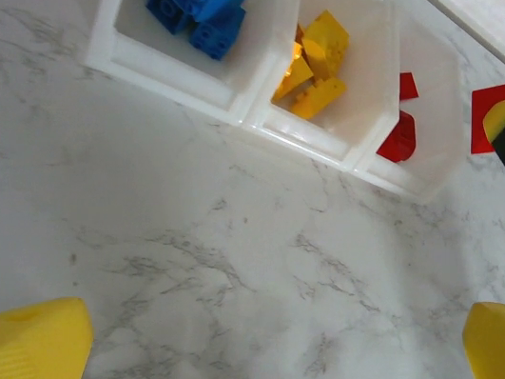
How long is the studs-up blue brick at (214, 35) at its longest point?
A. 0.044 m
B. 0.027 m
A
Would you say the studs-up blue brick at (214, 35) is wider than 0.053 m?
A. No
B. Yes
A
